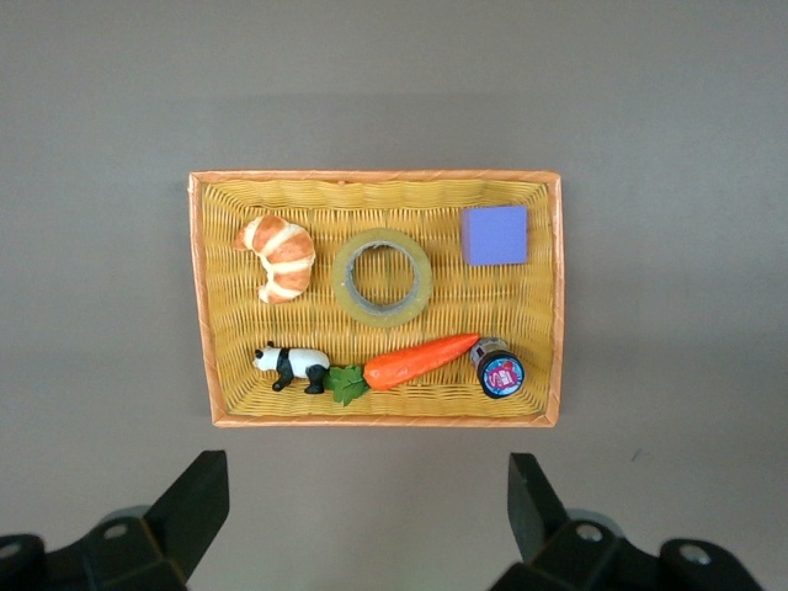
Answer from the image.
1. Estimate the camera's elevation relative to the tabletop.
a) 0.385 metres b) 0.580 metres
b
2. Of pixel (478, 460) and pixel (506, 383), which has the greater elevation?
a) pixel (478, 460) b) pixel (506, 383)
b
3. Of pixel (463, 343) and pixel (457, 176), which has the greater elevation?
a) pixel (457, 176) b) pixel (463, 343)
a
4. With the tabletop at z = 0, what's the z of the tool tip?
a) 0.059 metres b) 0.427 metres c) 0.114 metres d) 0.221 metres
b
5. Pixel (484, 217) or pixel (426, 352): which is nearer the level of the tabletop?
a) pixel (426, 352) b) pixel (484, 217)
a
